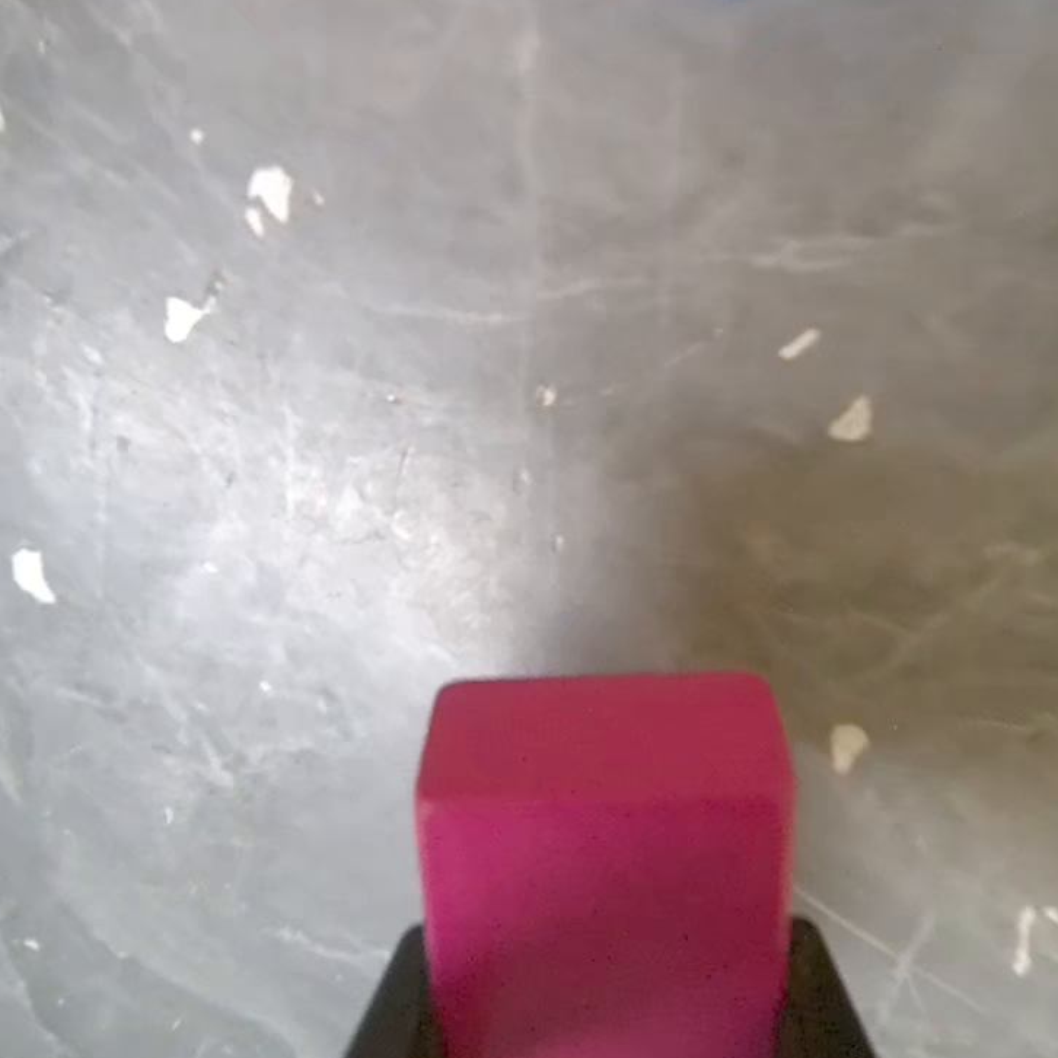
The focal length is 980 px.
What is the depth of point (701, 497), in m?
0.11
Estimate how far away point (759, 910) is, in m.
0.07
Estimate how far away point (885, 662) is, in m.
0.11
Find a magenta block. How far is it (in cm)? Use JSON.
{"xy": [604, 794], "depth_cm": 7.3}
